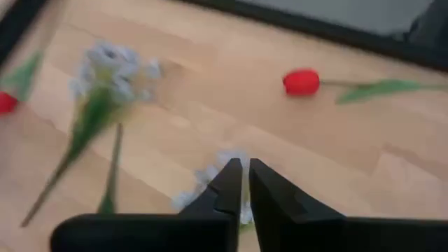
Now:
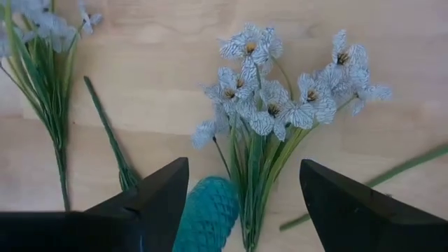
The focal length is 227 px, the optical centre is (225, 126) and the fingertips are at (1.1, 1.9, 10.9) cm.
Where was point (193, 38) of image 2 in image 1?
[203, 138]
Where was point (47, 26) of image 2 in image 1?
[120, 88]
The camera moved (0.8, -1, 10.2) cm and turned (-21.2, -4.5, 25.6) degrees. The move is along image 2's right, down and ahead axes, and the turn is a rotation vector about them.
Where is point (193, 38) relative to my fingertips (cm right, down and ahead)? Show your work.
Same point in image 1: (203, 138)
Lens distortion: small
Without the rotation = (203, 138) rotated by (21.2, 4.5, -25.6) degrees = (208, 59)
Disparity in y = 59 - 38 = 21 px
Pixels from centre = 59 - 126 = -67 px
Depth = (focal length * move down - pixels from centre * move ahead) / disparity = (227 * (-1) - (-67) * 10.2) / 21 = (-227 - (-683.4)) / 21 = 456.4 / 21 = 21.7 cm
Right of the camera = (x - centre x) * depth / focal length = (193 - 225) * 21.7 / 227 = -3.1 cm
Down from the camera = (y - centre y) * depth / focal length = (38 - 126) * 21.7 / 227 = -8.4 cm
Offset = (right, down, depth) - fingertips = (-3.1, -8.4, 21.7) - (1.1, 1.9, 10.9) = (-4.2, -10.3, 10.8) cm
Between the fingers? no
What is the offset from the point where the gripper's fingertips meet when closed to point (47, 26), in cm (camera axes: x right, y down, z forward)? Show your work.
Same point in image 1: (120, 88)
Lens distortion: small
Without the rotation = (120, 88) rotated by (21.2, 4.5, -25.6) degrees = (106, 50)
Disparity in x = 106 - 47 = 59 px
Pixels from centre = 106 - 225 = -119 px
Depth = (focal length * move right - pixels from centre * move ahead) / disparity = (227 * 0.8 - (-119) * 10.2) / 59 = (181.6 - (-1213.8)) / 59 = 1395.4 / 59 = 23.7 cm
Right of the camera: about -18.8 cm
Down from the camera: about -10.5 cm
Offset = (right, down, depth) - fingertips = (-18.8, -10.5, 23.7) - (1.1, 1.9, 10.9) = (-19.9, -12.4, 12.8) cm
Between the fingers? no
